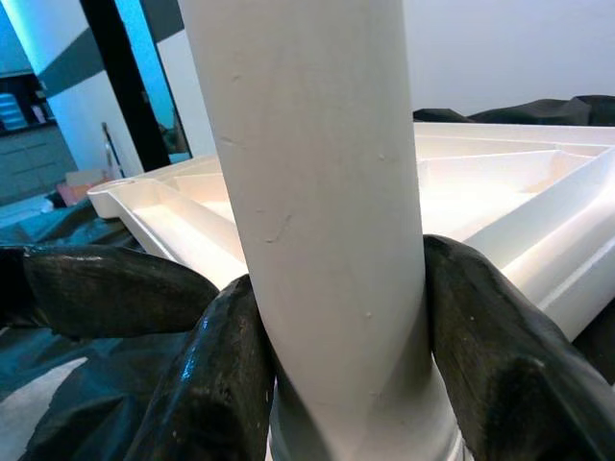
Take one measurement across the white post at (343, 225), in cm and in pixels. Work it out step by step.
Physical size ≈ 3.3 cm
Opposite edges: (242, 239), (419, 215)
Size in the image = √((419 − 242)² + (239 − 215)²) = 179 px
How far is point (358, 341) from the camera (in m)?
0.07
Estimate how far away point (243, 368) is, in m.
0.06
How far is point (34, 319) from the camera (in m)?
0.14
